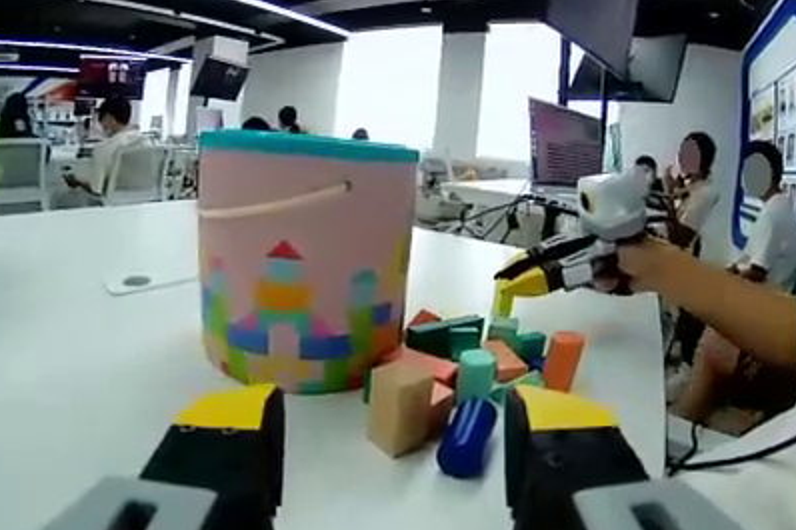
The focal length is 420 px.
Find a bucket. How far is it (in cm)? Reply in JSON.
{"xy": [305, 213], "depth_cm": 29.0}
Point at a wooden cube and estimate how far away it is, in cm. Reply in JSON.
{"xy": [403, 383], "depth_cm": 24.5}
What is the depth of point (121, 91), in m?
2.820
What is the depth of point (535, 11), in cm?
438.4
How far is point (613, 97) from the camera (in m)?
1.578
